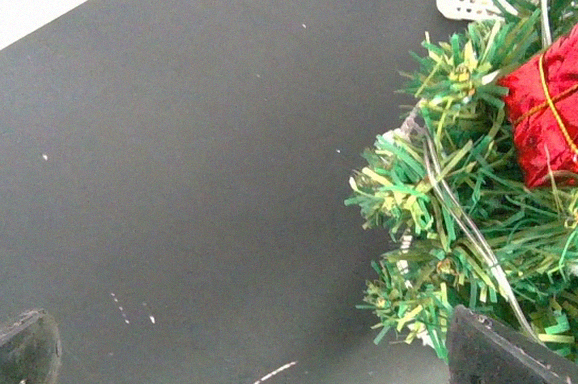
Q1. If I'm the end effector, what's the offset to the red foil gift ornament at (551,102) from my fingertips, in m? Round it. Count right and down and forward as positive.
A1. 0.08, -0.05, 0.03

